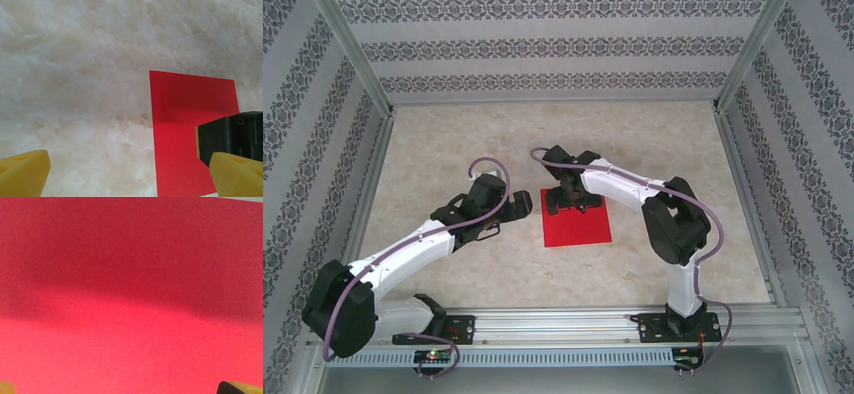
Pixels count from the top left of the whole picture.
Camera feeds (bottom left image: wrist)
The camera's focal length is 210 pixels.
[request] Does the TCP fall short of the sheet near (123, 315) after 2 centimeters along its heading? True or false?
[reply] true
